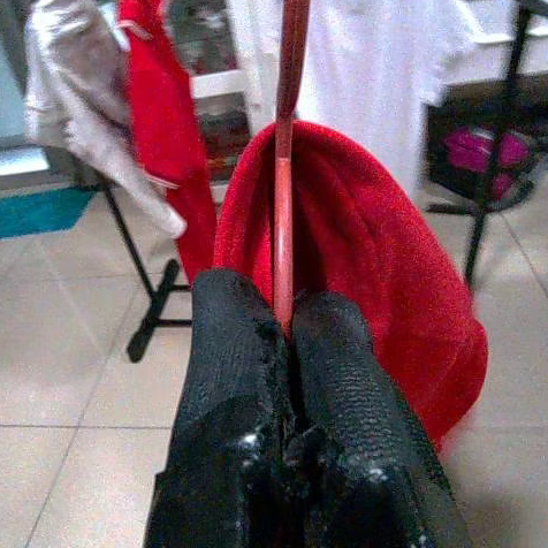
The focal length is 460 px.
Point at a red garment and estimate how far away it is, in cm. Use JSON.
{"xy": [166, 132], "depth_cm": 74.3}
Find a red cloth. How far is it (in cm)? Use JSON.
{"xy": [365, 245], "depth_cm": 12.2}
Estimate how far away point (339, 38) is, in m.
0.777
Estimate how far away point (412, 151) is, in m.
0.766
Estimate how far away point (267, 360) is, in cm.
6.6
